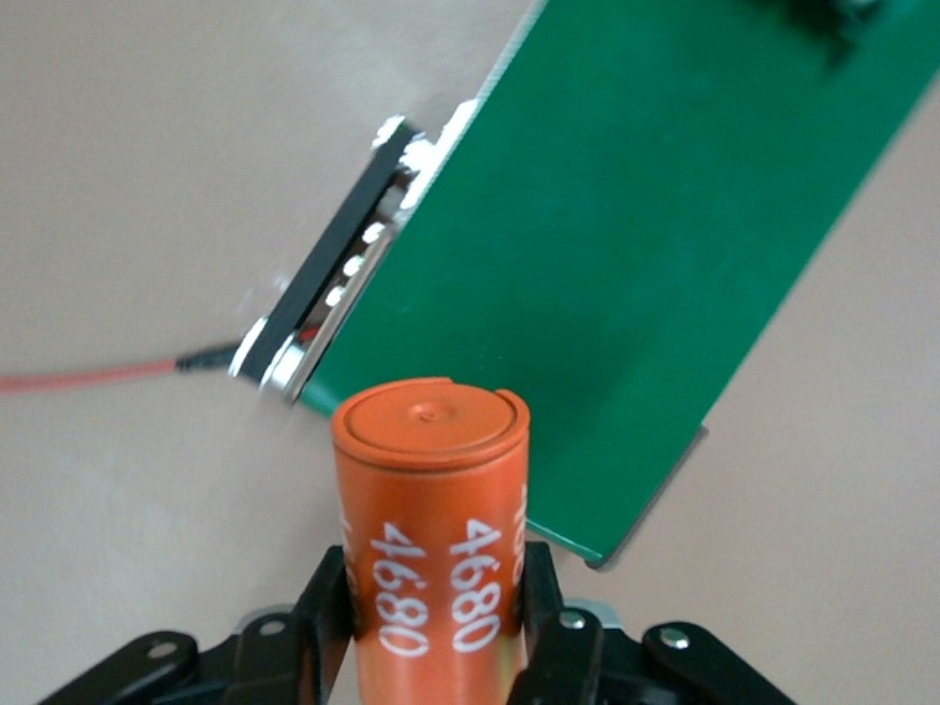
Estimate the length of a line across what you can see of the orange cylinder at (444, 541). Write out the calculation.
Physical size ≈ 4.2 cm
Edges: (344, 541), (523, 541)
Size in pixels = 523 − 344 = 179 px
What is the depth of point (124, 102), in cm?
25.3
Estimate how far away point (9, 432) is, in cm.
27.4
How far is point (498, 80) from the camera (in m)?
0.207
